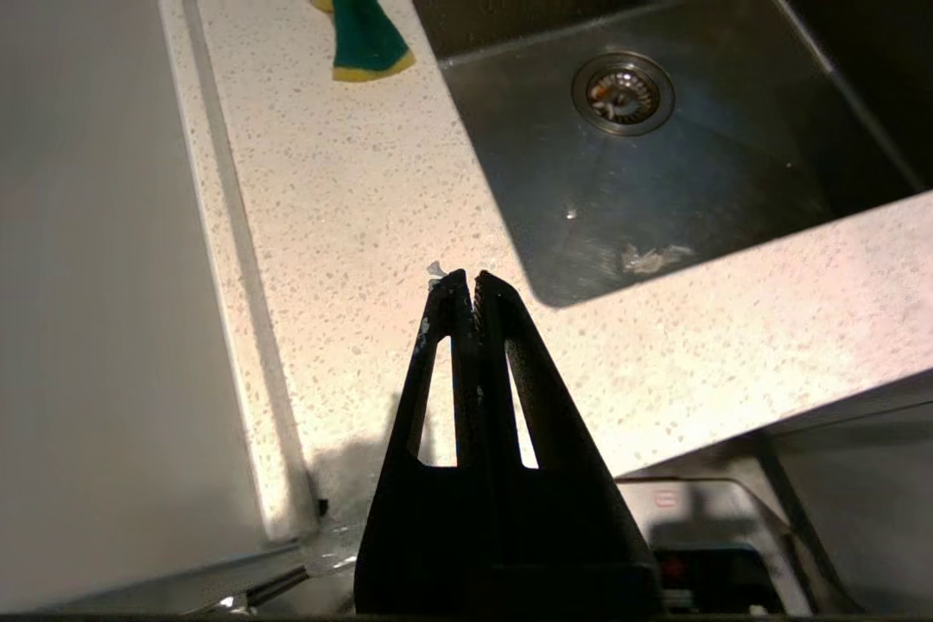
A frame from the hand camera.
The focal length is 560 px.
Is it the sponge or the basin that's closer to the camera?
the sponge
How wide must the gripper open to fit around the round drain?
11.5 centimetres
